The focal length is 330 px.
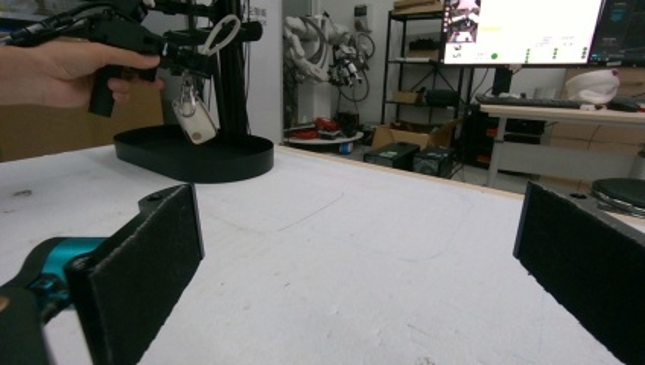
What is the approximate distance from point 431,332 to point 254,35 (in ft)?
1.33

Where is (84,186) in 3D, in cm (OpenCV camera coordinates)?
(-29.1, 0.5, 40.2)

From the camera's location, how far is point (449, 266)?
0.25 meters

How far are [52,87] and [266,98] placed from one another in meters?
2.15

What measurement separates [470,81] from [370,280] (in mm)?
3087

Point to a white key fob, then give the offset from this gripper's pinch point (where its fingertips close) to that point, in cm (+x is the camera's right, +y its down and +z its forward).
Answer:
(193, 120), offset (-17.3, -8.5, 31.1)

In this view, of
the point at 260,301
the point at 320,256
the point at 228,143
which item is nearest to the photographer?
the point at 260,301

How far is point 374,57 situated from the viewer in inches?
132.65

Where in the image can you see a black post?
(230,84)

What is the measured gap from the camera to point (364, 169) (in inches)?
18.88

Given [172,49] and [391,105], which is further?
[391,105]

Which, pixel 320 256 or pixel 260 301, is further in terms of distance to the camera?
pixel 320 256

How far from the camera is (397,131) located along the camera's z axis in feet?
8.62

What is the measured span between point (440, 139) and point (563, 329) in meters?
2.56

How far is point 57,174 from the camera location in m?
0.44

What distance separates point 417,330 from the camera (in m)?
0.19

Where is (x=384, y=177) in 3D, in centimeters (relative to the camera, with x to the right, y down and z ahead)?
(8.4, -0.7, 45.1)

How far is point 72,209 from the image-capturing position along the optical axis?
338 millimetres

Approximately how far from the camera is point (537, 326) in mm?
194
